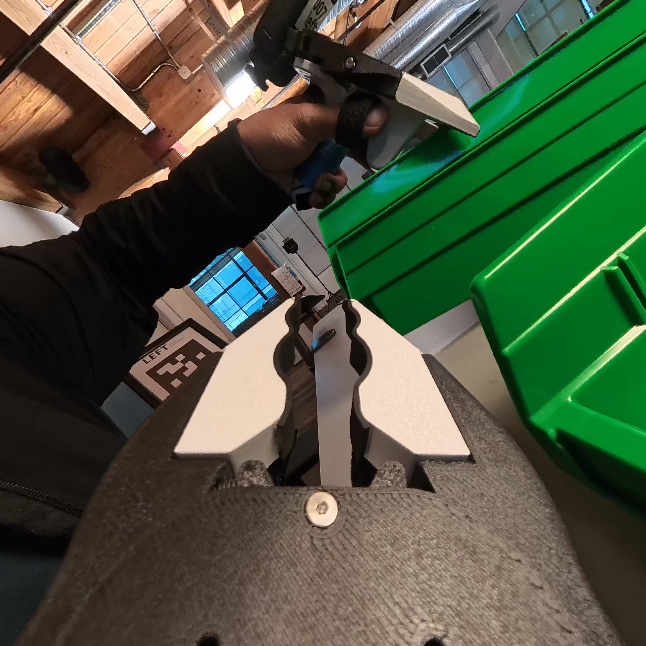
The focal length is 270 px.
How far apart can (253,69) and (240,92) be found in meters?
2.90

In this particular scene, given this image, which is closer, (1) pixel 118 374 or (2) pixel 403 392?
(2) pixel 403 392

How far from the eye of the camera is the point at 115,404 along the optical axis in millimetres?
641

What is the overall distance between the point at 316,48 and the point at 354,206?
0.371 feet

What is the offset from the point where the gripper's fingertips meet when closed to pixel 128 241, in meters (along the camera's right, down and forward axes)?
(-0.224, -0.080, 0.161)

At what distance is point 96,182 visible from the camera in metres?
2.79

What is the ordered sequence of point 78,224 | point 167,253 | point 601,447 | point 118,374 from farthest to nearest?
point 78,224, point 118,374, point 167,253, point 601,447

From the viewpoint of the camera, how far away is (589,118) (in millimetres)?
168

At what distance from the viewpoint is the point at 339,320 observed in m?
0.68

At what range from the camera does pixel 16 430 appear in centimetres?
23.4

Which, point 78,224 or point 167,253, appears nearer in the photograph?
point 167,253

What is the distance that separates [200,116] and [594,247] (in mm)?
3636

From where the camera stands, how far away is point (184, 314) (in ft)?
11.56

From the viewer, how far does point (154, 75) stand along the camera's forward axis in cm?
263.1

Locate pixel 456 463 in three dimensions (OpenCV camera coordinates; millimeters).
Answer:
(31, 33, 63)

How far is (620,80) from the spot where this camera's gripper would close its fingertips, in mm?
220

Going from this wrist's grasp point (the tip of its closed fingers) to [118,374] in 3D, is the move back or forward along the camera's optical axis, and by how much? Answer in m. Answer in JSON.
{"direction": "forward", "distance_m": 0.210}

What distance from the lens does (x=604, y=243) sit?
0.309ft

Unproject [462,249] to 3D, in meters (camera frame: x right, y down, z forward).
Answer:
(0.101, -0.053, 0.196)

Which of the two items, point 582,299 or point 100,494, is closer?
point 100,494

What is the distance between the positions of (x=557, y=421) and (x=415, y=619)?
84 mm

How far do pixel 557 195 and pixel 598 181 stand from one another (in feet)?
0.39

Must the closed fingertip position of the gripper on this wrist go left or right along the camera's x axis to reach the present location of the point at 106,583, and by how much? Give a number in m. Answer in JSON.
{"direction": "left", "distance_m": 0.032}

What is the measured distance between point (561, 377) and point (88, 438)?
0.39 meters

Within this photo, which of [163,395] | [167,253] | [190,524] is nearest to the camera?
[190,524]

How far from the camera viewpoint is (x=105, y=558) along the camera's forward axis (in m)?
0.05

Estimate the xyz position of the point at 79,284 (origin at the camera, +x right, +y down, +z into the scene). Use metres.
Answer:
(-0.281, -0.044, 0.313)
